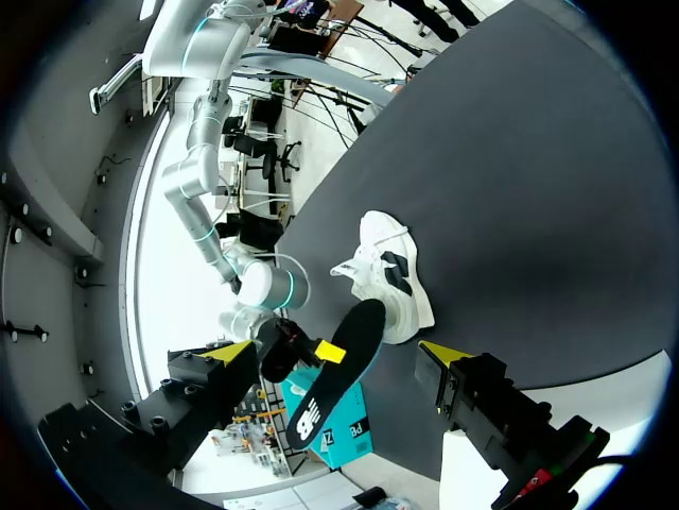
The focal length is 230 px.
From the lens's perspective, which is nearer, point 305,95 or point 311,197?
point 311,197

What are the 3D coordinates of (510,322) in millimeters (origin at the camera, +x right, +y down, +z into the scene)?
(274, 98, 266)

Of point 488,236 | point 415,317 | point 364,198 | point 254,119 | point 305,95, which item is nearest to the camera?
point 488,236

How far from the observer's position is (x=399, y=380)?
479 mm

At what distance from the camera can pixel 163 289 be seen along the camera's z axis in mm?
2618

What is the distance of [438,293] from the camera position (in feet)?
1.295

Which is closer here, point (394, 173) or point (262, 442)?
point (394, 173)

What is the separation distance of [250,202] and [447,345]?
3.764 meters

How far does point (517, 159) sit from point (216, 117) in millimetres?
831

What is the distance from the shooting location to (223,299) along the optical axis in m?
3.027

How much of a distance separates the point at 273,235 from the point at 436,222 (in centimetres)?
248.8

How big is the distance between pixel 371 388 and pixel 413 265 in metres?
0.389

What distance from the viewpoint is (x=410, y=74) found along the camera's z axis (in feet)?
2.649

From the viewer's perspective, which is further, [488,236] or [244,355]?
[488,236]

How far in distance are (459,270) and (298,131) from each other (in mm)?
3466

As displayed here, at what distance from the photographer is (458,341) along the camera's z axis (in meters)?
0.351

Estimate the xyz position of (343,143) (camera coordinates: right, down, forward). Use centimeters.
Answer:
(5.9, -116.2, 202.6)

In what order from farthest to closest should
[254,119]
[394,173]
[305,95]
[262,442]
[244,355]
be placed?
[254,119] > [305,95] > [262,442] > [394,173] > [244,355]

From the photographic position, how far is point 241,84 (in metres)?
3.813

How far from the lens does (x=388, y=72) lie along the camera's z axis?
139.6 cm

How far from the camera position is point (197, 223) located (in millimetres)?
590

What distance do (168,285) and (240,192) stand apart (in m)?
1.805

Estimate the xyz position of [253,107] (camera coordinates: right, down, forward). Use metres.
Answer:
(-1.846, -3.345, 3.829)
